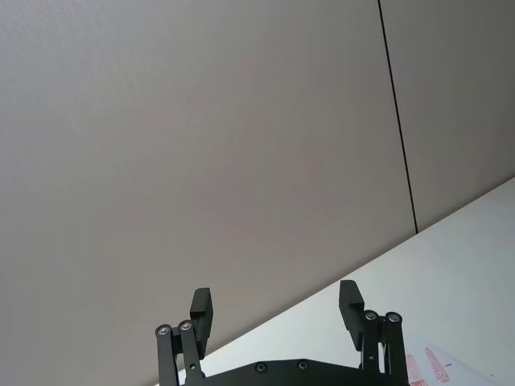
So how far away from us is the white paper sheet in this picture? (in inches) 12 in
